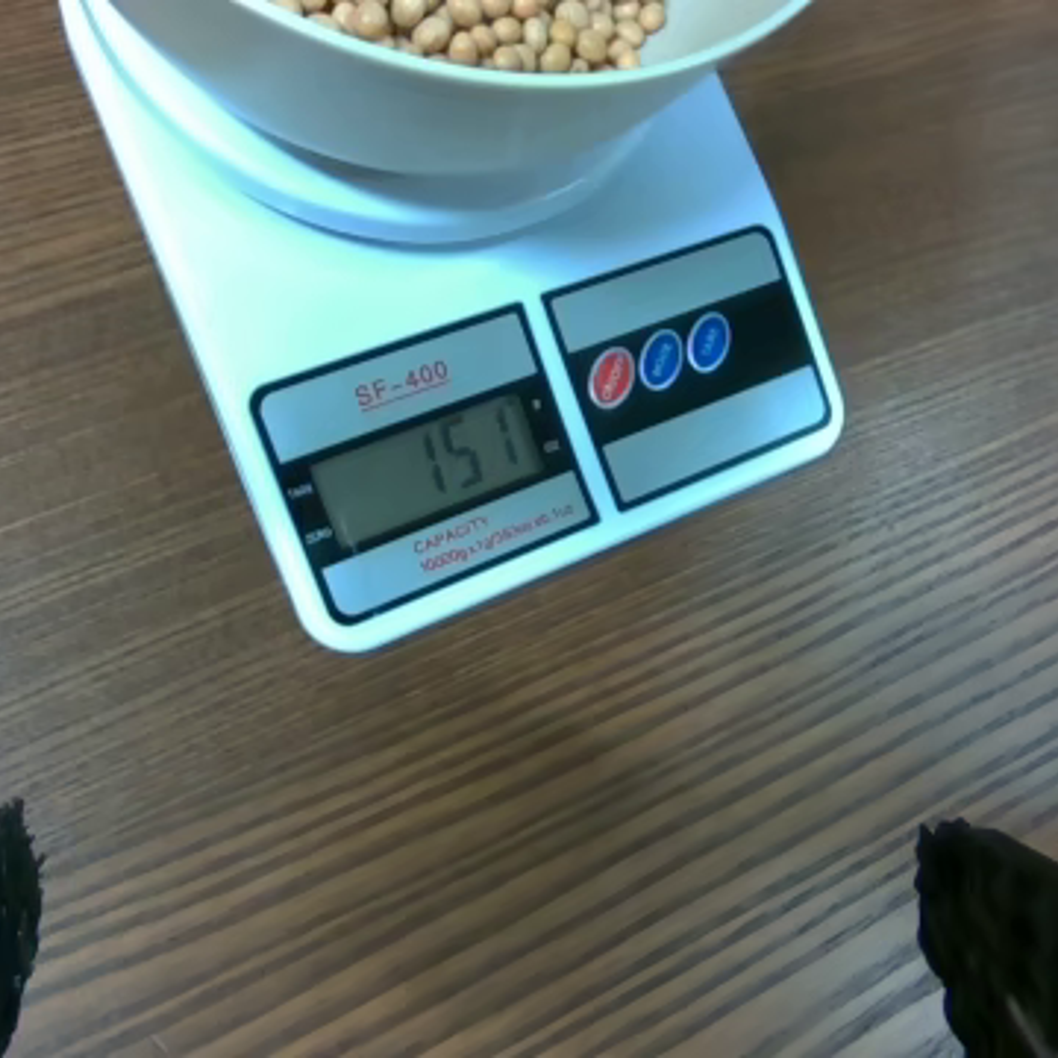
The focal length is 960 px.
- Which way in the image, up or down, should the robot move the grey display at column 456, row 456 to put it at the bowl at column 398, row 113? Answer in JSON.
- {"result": "up"}
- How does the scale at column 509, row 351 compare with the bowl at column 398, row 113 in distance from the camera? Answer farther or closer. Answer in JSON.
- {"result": "farther"}
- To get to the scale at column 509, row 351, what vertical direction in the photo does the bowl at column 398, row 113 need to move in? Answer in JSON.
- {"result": "down"}
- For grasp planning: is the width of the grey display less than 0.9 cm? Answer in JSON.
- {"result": false}
